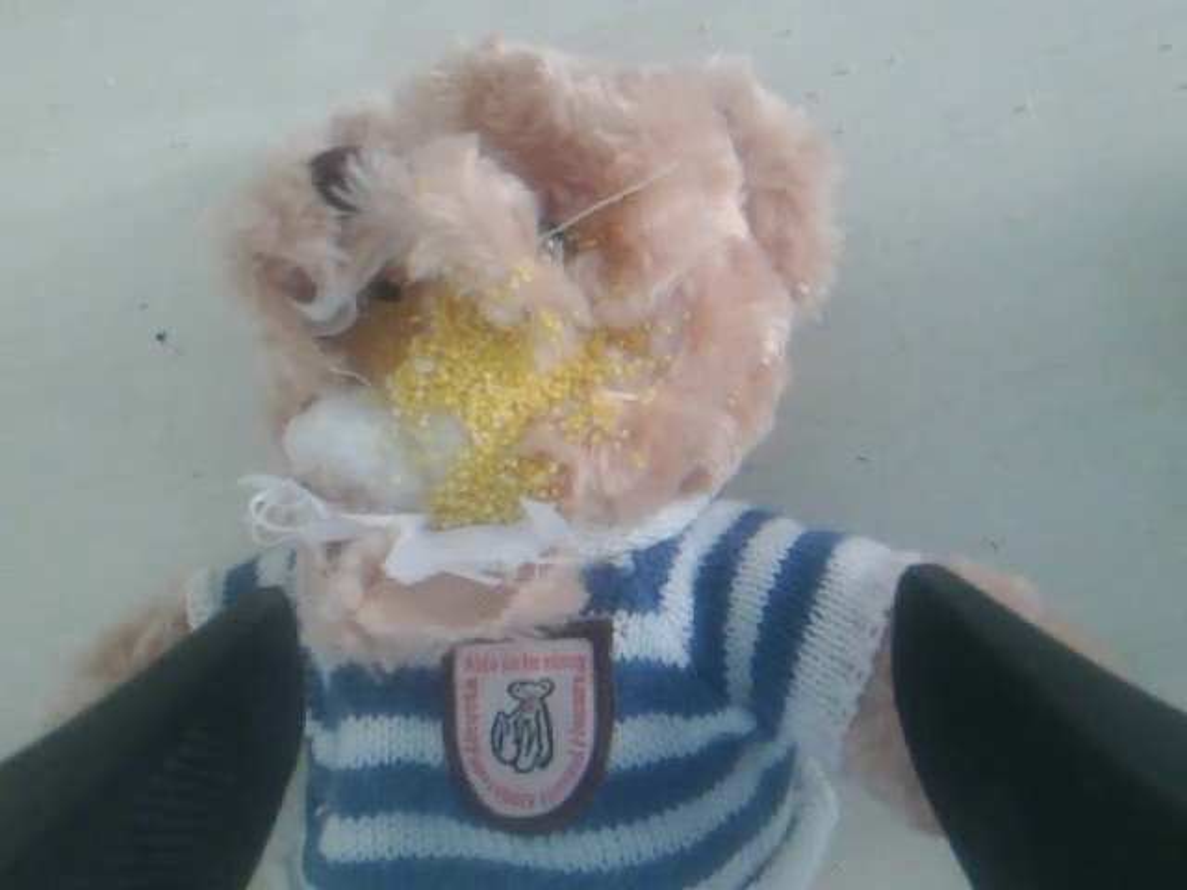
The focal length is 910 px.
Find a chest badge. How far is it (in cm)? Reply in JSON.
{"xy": [529, 709], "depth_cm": 16.5}
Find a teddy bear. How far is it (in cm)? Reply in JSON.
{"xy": [525, 282], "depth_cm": 15.3}
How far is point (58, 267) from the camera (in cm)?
25.7
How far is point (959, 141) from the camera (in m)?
0.250
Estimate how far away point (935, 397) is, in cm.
25.4
